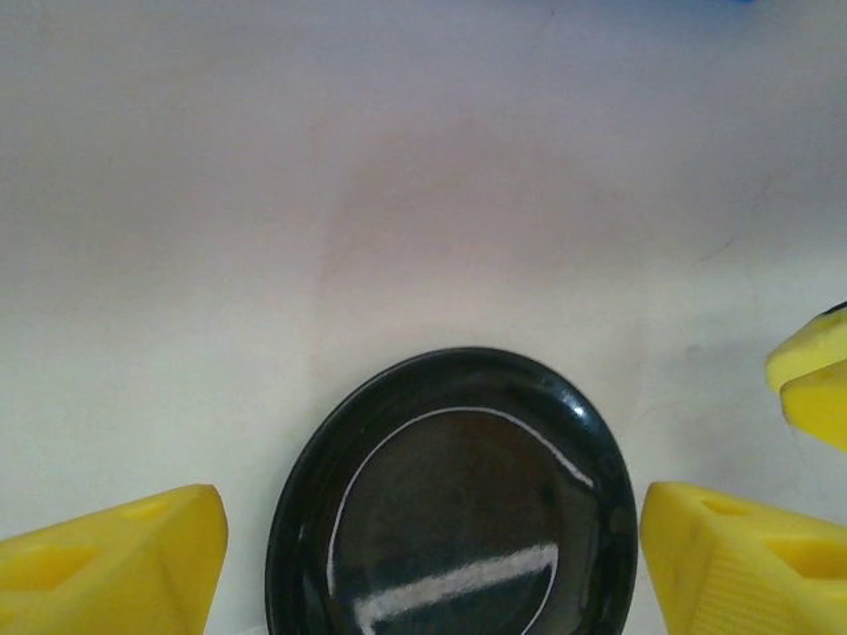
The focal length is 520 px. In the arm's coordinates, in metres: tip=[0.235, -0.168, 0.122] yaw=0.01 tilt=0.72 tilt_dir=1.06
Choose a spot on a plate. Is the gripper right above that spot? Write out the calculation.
Plate: pixel (457, 503)
Going straight down, the gripper lands at: (327, 462)
Error right in the image ≈ 0.052 m
Error up in the image ≈ -0.020 m
Image right, in the arm's axes = (cos(yaw), sin(yaw)) = (cos(0.01), sin(0.01)) = (1.000, 0.010)
Image up, in the arm's axes = (-sin(yaw), cos(yaw)) = (-0.010, 1.000)
Move = error right · image right + error up · image up = 0.052 · (1.000, 0.010) + (-0.020) · (-0.010, 1.000) = (0.052, -0.019) m
Target = tip + move = (0.235, -0.168) + (0.052, -0.019) = (0.287, -0.187) m
Length of the move = √(0.052² + (-0.019)²) = 0.055 m
Lined up (within 0.02 m)? 0.055 ≥ 0.02, so no
